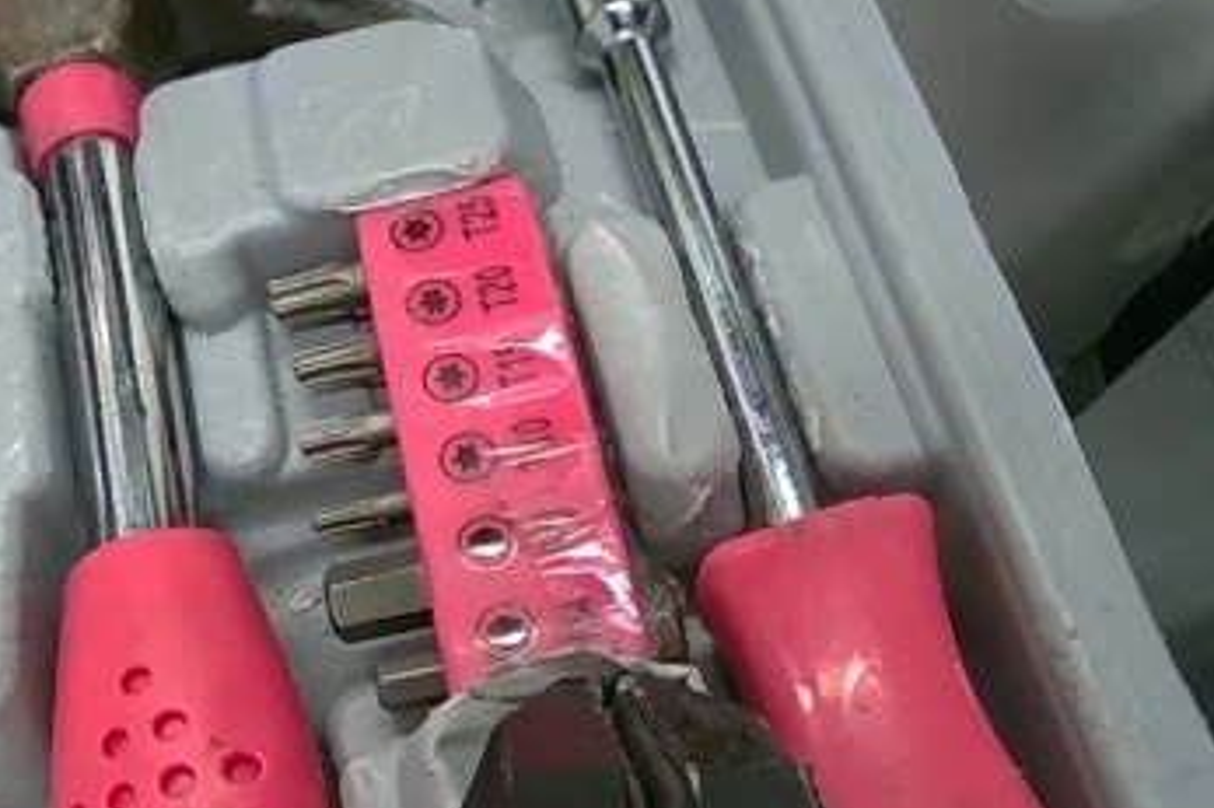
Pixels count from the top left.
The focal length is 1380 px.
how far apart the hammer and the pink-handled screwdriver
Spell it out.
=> Seventy millimetres.
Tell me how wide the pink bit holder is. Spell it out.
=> Sixteen millimetres.
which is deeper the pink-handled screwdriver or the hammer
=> The hammer.
